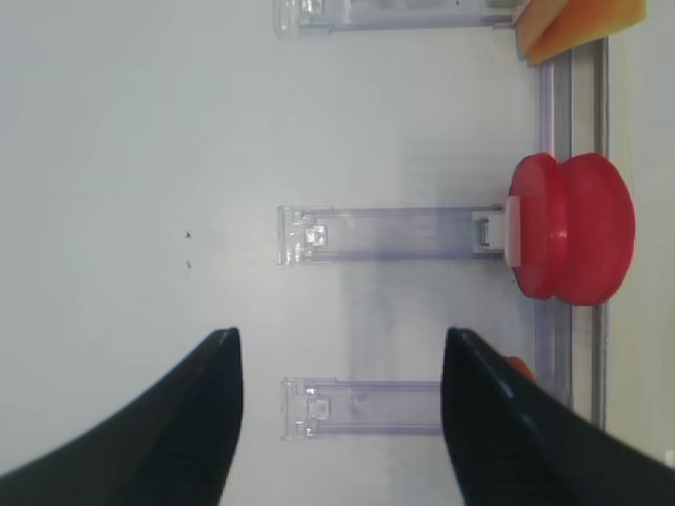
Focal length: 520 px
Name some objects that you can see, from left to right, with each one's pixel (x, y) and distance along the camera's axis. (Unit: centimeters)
- clear plastic rail: [306, 234], 34.2 cm
- clear plastic rail: [311, 408], 34.4 cm
- red plastic knob: [577, 216], 26.7 cm

